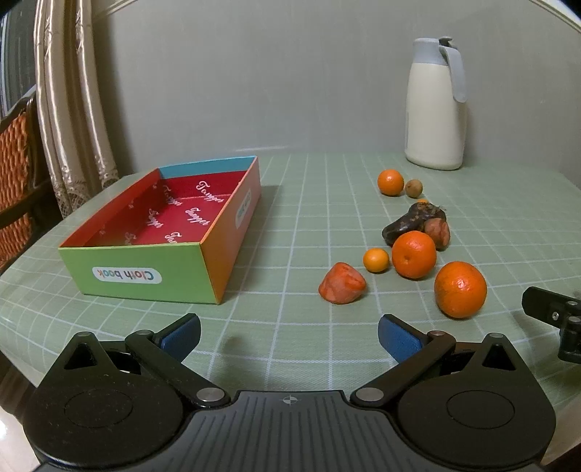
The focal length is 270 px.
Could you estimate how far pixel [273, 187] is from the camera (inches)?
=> 16.9 inches.
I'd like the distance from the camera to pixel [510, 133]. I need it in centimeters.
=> 49.4 centimeters.
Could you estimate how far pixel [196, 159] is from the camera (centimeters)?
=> 66.9 centimeters.
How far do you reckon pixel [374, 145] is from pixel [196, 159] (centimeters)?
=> 45.5 centimeters.
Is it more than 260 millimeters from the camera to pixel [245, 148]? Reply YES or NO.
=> YES.
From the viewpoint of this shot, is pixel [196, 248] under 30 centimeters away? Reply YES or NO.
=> YES.
